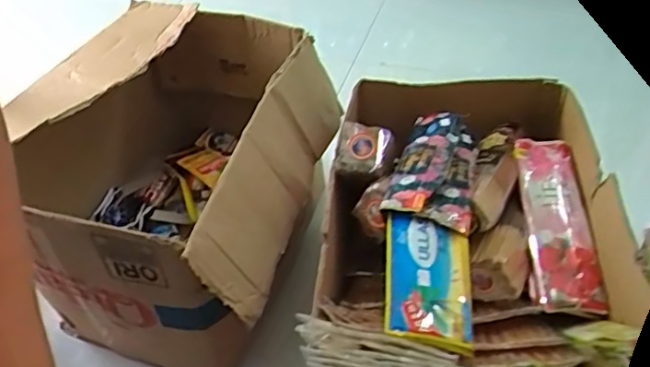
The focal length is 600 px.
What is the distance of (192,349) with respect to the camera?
88.7cm

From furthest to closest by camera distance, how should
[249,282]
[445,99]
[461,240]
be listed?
[445,99] → [249,282] → [461,240]

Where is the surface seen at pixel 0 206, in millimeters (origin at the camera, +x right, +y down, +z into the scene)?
(-154, 11, 283)

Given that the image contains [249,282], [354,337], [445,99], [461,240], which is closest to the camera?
[354,337]

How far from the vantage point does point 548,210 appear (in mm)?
790

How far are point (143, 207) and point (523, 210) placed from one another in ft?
2.112

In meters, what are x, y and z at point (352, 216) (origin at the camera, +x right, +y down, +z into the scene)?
(0.037, 0.045, 0.821)

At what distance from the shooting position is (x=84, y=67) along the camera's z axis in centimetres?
91.6

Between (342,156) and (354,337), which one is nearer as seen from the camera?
(354,337)

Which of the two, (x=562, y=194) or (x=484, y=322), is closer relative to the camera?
(x=484, y=322)

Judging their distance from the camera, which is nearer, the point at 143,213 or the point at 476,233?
the point at 476,233

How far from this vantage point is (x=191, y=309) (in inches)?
29.93

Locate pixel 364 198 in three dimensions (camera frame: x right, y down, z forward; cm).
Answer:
(5.0, 2.0, 76.8)

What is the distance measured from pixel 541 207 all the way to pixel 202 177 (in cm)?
56.2

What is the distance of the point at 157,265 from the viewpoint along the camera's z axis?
2.298 feet

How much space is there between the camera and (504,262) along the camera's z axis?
27.52 inches

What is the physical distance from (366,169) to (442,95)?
0.214 metres

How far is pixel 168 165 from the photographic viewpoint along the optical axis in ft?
3.509

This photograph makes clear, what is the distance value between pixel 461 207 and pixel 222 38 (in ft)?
1.762

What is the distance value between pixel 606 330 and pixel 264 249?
413 mm

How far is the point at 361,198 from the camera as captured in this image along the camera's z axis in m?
0.772

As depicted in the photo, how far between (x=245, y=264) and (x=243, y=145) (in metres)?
0.154

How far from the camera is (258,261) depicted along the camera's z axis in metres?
0.756
